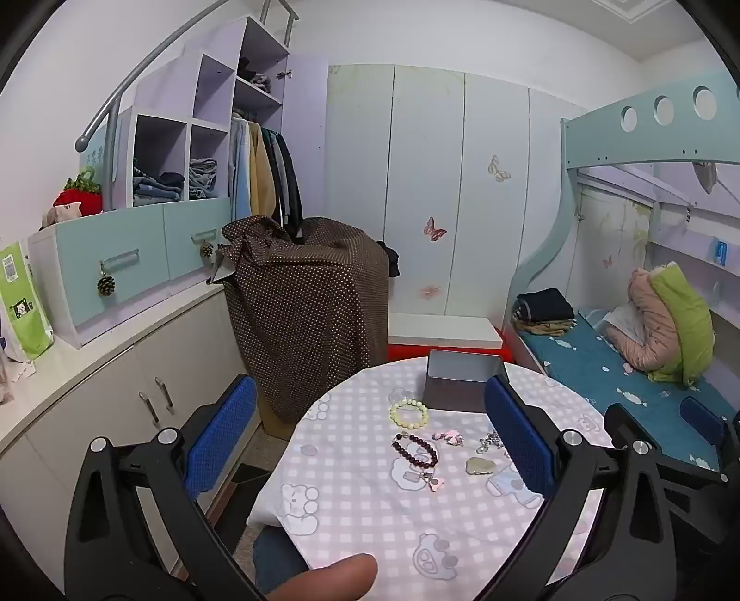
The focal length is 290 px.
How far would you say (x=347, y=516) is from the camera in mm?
262

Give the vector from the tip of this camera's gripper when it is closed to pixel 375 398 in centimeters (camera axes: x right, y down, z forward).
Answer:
(1.0, 14.5, 35.7)

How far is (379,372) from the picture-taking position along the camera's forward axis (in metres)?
0.562

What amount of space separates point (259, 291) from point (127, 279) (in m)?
0.448

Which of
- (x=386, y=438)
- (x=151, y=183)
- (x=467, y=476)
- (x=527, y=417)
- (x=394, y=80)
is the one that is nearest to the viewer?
(x=527, y=417)

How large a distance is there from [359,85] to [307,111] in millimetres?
327

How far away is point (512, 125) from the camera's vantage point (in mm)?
1231

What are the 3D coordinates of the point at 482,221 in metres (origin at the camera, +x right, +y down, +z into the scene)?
(0.617, -0.422, 1.445)

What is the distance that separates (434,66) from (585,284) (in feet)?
5.272

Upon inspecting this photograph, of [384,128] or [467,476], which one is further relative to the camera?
[384,128]

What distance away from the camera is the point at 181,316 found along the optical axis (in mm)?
676

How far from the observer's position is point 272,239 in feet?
3.237

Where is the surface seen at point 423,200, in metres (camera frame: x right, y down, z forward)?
(0.284, -0.521, 1.452)

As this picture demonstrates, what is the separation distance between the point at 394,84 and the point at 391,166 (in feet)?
1.640

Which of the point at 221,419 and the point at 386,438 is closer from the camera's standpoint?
the point at 221,419

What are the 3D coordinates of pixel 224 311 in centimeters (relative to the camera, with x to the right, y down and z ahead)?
(-50.7, 4.7, 89.3)

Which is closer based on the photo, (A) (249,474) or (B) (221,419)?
(B) (221,419)

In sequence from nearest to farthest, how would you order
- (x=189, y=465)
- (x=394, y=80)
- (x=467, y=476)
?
1. (x=189, y=465)
2. (x=467, y=476)
3. (x=394, y=80)

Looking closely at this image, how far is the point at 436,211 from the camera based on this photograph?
1463mm

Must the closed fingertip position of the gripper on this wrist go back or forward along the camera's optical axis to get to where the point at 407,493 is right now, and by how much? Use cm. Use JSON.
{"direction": "forward", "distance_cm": 16.6}

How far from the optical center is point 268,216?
1.120 metres

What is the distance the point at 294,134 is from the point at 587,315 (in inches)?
80.81

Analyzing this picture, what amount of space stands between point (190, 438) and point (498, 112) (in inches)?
69.11

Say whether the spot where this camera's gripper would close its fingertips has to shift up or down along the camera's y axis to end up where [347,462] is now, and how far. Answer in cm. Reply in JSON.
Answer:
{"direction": "down", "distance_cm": 19.3}

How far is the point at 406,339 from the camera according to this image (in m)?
1.383

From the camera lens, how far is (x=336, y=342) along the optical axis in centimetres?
87.3

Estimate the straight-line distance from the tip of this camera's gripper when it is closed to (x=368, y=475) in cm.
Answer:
28.2
